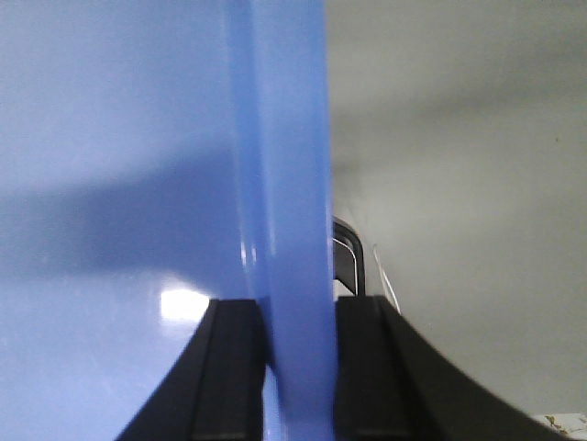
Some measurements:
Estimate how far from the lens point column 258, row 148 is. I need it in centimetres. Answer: about 12.1 centimetres
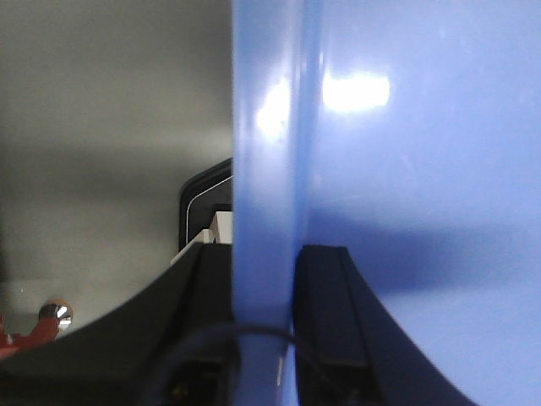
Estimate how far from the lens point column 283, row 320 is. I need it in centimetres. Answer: about 9.7 centimetres
